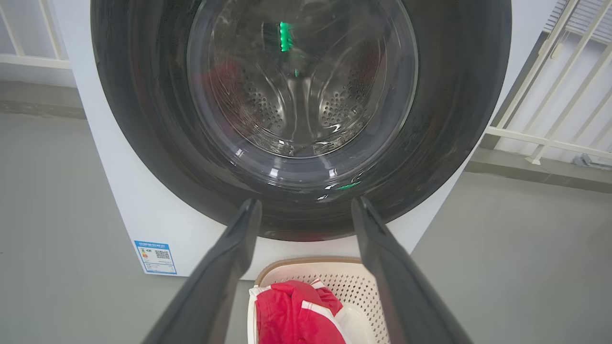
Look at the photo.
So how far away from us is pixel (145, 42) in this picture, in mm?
approximately 272 millimetres
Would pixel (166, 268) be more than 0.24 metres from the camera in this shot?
yes
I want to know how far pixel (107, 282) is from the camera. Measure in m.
approximately 0.542 metres
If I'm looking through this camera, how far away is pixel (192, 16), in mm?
approximately 278 millimetres
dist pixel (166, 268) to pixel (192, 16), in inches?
approximately 20.9 inches
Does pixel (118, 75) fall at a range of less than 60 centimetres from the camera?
yes
